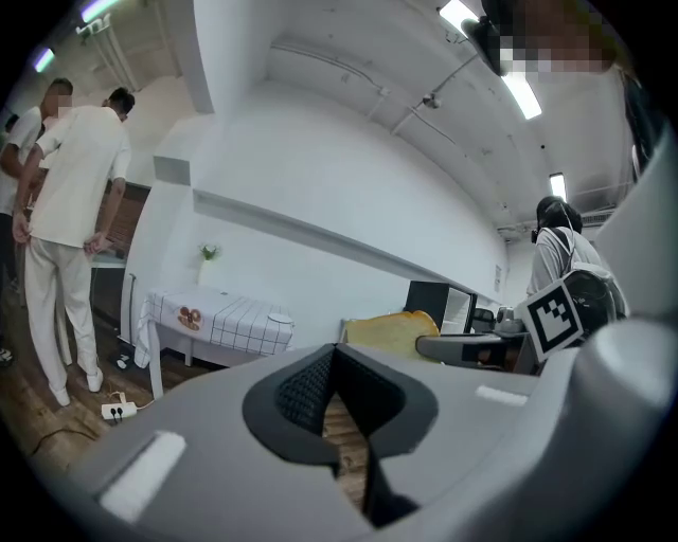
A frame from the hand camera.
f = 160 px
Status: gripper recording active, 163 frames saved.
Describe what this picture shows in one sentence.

A fisheye view from a grey gripper shows a white room with a wooden floor, people in light clothing standing on the left, a table with a checked cloth by the wall, and another person on the right.

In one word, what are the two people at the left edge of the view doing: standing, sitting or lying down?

Standing

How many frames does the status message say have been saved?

The status message says 163 frames have been saved.

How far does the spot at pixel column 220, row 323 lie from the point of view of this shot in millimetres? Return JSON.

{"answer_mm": 591}

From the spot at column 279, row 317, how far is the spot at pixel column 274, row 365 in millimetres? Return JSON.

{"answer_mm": 921}

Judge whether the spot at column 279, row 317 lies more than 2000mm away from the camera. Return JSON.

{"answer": false}

